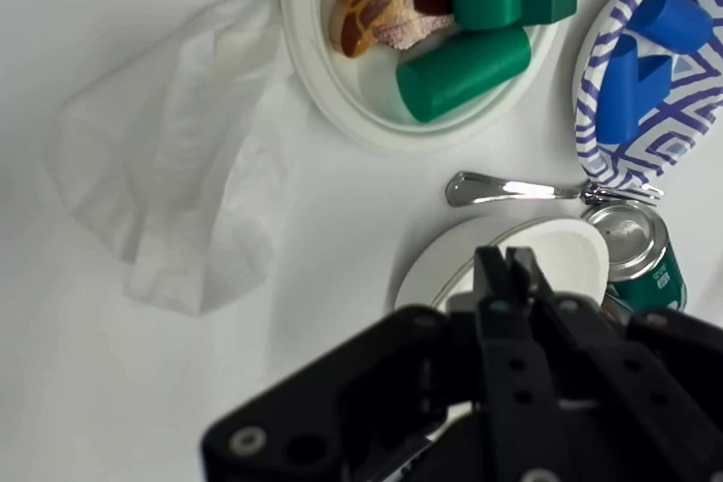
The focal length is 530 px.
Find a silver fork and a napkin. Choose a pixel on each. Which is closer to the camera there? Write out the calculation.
Silver fork: at (473, 189), depth ≈ 32.8 cm
Napkin: at (169, 160), depth ≈ 18.8 cm
Compare the depths: 18.8 < 32.8
Closer: napkin
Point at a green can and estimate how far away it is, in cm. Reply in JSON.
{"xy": [647, 287], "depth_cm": 40.4}
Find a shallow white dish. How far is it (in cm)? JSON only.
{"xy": [353, 91], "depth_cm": 25.0}
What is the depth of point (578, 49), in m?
0.328
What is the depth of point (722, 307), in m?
0.679
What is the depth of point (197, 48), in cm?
19.6
